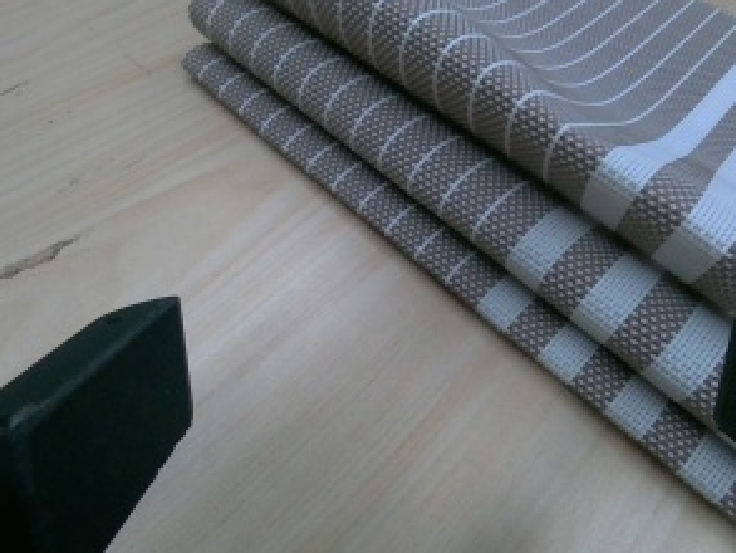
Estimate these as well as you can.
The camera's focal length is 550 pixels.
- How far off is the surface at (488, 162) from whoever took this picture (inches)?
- 6.4 in
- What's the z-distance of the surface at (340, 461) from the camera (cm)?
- 14.4 cm
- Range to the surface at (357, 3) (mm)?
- 158 mm
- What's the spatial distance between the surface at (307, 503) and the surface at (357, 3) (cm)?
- 13.8 cm
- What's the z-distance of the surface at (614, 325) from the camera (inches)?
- 5.4 in
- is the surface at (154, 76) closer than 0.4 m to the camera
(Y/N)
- Y
